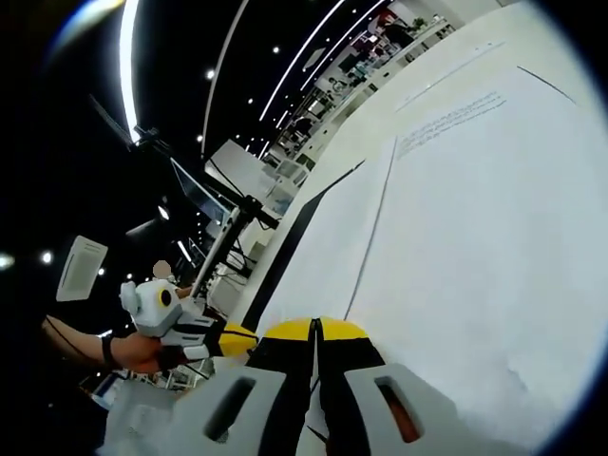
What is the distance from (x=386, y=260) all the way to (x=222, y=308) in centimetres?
180.1

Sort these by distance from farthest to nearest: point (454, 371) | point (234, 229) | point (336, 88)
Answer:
point (336, 88) → point (234, 229) → point (454, 371)

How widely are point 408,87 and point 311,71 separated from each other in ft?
20.16

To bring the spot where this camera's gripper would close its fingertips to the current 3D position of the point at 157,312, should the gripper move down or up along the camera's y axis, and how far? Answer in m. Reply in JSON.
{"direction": "down", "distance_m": 0.037}

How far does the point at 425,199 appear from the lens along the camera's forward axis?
125 mm

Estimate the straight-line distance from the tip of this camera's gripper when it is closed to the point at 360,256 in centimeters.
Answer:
6.4

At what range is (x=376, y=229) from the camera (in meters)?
0.16

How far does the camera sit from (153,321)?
172mm

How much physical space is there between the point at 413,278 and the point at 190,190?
684mm

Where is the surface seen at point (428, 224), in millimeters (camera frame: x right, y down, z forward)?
(73, -5, 110)

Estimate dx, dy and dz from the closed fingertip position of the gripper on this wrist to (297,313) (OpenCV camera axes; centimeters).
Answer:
(-1.7, 1.9, 6.3)

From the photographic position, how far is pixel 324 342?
80 mm

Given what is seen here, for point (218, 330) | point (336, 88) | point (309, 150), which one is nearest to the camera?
point (218, 330)

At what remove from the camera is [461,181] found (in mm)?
100

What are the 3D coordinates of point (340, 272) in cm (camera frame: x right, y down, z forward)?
(2.5, 3.5, 17.2)

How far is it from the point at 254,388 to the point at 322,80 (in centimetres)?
631.8

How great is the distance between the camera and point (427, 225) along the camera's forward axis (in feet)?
0.37

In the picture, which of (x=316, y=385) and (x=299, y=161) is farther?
(x=299, y=161)

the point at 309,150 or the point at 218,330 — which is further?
the point at 309,150

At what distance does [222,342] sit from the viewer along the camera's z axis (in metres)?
0.20

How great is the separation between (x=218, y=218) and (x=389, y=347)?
66.6cm

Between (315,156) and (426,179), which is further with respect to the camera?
(315,156)

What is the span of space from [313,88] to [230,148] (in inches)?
116.78

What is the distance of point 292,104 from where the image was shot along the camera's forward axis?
16.598ft

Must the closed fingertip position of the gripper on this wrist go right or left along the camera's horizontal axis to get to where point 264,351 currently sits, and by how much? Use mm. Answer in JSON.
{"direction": "left", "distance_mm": 23}

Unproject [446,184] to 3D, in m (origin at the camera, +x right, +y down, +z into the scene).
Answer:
(0.092, -0.033, 0.112)

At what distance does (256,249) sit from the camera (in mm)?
1933
